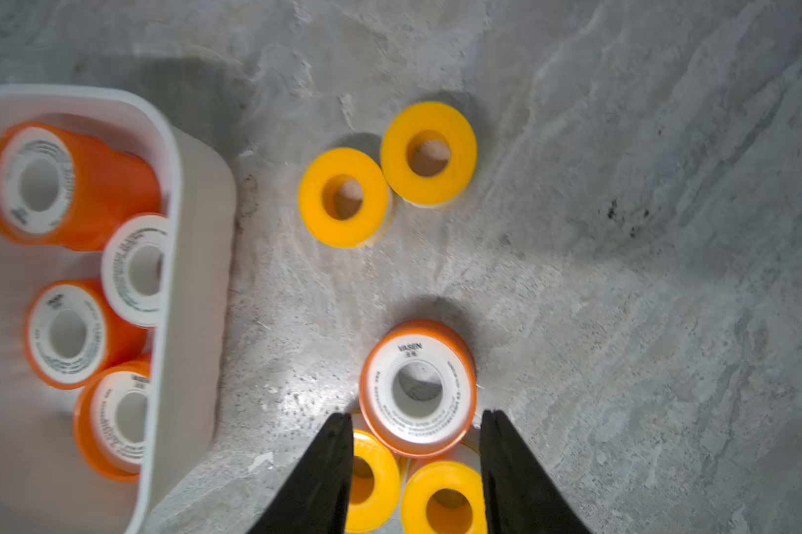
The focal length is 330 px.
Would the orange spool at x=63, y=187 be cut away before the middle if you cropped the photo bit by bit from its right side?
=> no
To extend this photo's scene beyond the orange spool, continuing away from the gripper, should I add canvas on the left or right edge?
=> left
